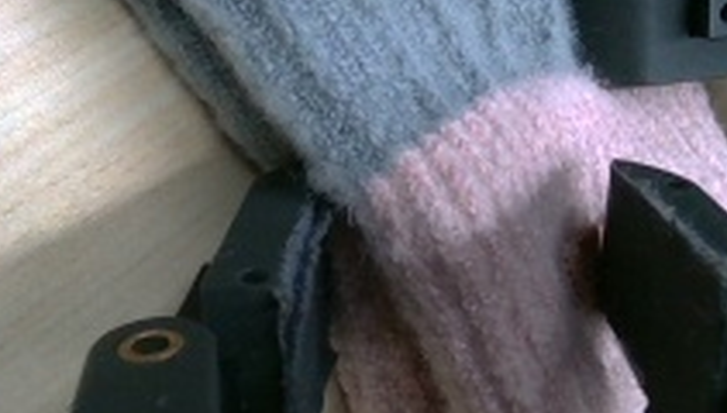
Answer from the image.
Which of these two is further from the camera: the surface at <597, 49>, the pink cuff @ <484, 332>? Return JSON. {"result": "surface at <597, 49>"}
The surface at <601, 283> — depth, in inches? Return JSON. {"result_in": 3.7}
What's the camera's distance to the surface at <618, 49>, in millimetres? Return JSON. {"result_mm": 119}
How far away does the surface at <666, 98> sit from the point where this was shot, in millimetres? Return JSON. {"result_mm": 126}
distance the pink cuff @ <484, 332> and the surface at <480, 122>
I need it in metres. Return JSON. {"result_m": 0.025}
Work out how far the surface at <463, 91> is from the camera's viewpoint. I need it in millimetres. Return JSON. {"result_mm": 90}
